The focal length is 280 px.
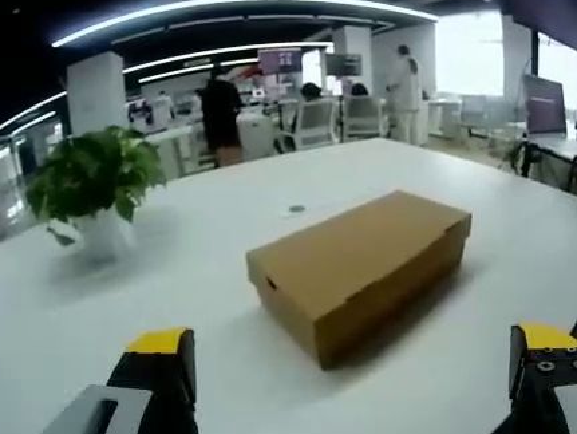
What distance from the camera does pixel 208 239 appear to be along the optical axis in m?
0.618

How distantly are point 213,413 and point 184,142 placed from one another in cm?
334.4

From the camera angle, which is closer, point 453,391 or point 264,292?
point 453,391

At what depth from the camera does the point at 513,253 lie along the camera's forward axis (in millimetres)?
382

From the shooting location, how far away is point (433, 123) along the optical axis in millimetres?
4323

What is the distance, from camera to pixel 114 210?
54.8 centimetres

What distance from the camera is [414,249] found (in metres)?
0.315

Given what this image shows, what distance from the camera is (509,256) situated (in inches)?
14.98

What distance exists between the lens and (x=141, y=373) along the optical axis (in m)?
0.077

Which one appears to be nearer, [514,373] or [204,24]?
[514,373]

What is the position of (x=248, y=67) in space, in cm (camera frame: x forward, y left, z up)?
(593.5, 109.2, 341.4)

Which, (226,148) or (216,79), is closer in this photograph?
(216,79)

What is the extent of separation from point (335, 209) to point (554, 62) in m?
4.861

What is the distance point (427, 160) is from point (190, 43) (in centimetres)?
645.1

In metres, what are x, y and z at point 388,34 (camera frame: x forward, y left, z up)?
(5.522, -2.206, 4.469)

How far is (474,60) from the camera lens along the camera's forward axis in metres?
3.800

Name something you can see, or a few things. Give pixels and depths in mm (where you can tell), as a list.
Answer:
- brown cardboard shoe box (359,268): 305 mm
- potted green plant (95,188)
- large white table (222,422): 239 mm

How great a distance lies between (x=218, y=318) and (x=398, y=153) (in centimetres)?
95.6
